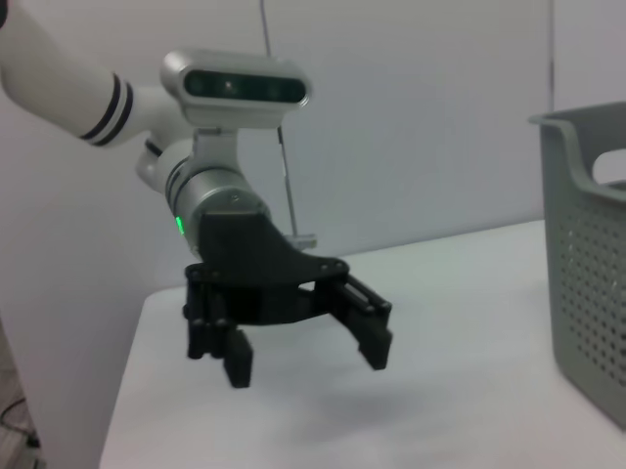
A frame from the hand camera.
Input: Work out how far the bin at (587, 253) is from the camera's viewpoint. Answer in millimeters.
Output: 394 mm
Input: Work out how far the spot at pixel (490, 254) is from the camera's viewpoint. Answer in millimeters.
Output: 778 mm
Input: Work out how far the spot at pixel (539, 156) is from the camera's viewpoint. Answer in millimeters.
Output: 865 mm
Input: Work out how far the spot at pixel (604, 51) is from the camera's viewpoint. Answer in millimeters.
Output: 825 mm
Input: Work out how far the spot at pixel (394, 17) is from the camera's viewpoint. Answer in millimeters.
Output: 784 mm
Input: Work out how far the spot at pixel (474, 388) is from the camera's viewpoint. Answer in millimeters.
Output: 478 mm
